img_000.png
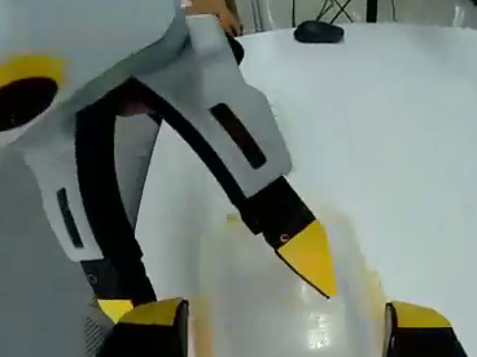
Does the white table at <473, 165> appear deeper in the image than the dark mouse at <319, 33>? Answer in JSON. {"estimate": false}
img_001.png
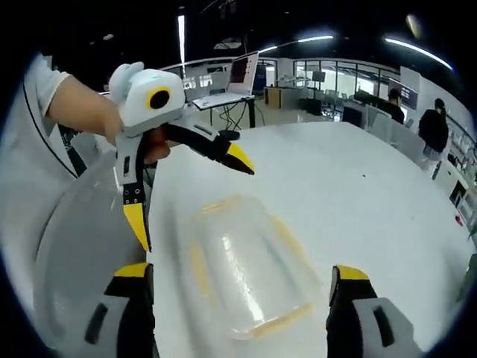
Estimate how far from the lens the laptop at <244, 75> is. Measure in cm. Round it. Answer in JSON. {"estimate_cm": 64}
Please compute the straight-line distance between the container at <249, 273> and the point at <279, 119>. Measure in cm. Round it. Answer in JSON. {"estimate_cm": 377}
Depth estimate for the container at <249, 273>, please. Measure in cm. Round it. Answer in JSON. {"estimate_cm": 21}
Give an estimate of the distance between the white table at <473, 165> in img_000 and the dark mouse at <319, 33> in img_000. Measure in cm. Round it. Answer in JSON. {"estimate_cm": 37}
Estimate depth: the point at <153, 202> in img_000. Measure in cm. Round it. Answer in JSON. {"estimate_cm": 31}
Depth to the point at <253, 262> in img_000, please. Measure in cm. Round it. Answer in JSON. {"estimate_cm": 24}
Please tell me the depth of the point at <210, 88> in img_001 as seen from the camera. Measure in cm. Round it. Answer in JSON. {"estimate_cm": 480}
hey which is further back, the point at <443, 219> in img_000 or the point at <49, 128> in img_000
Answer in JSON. {"estimate": "point at <443, 219> in img_000"}
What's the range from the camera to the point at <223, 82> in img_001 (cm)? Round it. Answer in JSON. {"estimate_cm": 474}
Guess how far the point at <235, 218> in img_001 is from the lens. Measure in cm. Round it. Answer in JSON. {"estimate_cm": 30}
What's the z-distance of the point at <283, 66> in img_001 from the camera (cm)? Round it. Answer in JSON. {"estimate_cm": 455}
